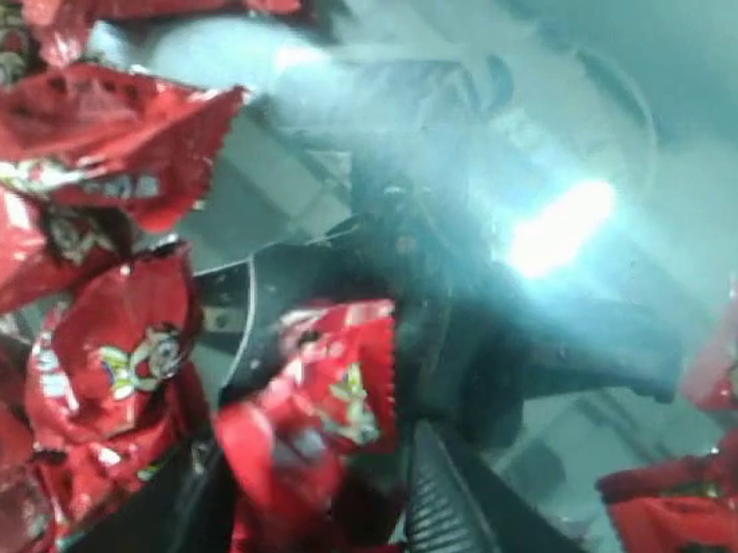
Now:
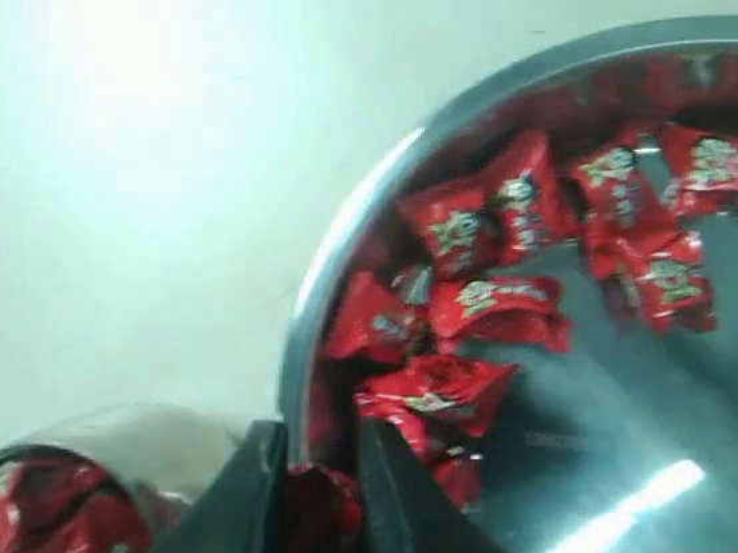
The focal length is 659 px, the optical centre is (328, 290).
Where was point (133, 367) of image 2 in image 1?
out of view
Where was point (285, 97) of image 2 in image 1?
out of view
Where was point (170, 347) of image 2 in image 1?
out of view
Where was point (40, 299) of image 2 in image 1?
out of view
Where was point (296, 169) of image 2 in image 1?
out of view
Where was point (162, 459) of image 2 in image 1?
out of view
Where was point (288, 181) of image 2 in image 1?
out of view
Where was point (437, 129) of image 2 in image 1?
out of view
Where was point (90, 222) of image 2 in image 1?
out of view
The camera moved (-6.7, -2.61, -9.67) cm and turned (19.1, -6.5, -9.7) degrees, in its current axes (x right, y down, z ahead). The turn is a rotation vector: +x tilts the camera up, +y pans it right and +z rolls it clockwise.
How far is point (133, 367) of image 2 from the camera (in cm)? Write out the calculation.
Match in image 1: out of view, so can't triangulate
Estimated depth ≈ 25.4 cm
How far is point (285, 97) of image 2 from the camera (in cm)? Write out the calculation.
Match in image 1: out of view, so can't triangulate
Estimated depth ≈ 24.2 cm
